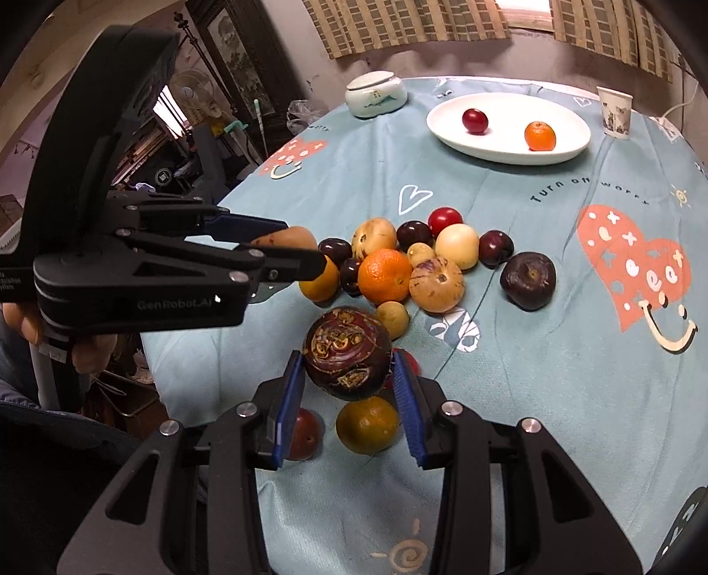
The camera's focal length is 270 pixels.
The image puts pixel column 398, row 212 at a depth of 28.5 cm.
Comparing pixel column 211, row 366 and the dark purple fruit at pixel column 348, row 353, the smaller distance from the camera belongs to the dark purple fruit at pixel column 348, row 353.
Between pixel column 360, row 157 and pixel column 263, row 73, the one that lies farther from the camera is pixel column 263, row 73.
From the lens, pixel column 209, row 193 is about 176.6 cm away.
